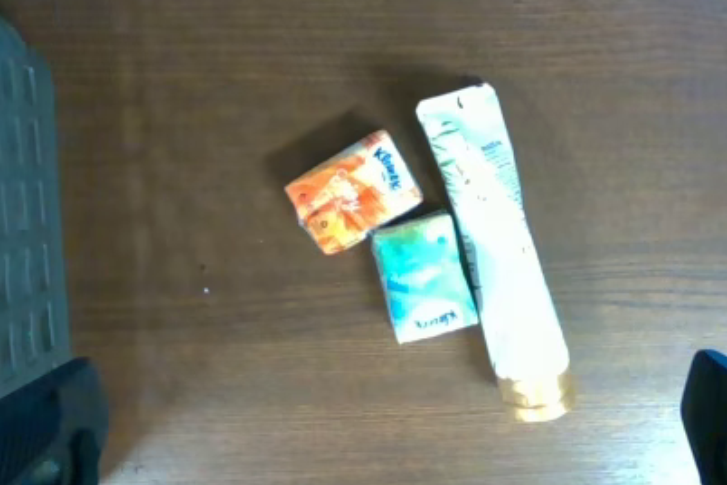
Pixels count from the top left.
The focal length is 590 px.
The orange pack at (355, 190): left or right of the hand?

Left.

In gripper-forward terms, how far away is the orange pack at (355, 190) from the tips?

261 mm.

